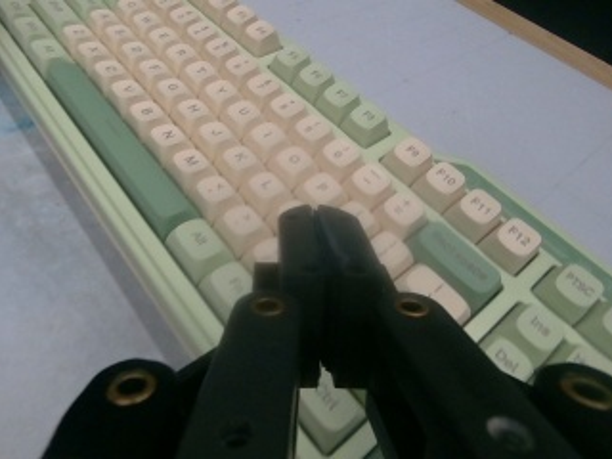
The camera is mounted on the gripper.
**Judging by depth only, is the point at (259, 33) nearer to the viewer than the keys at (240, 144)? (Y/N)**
N.

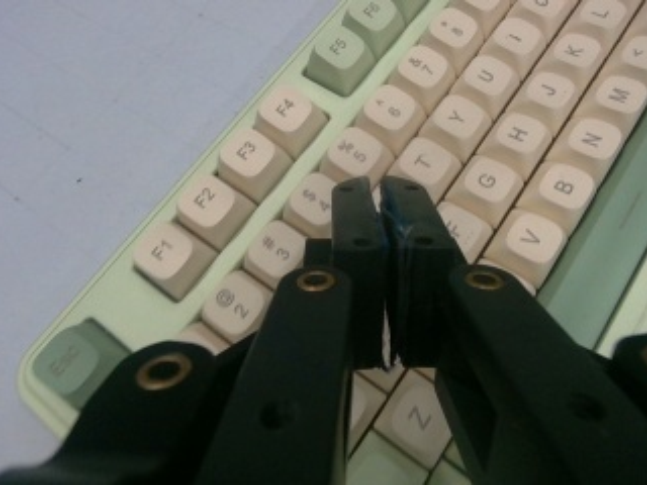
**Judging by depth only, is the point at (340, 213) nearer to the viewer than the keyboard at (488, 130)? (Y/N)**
Y.

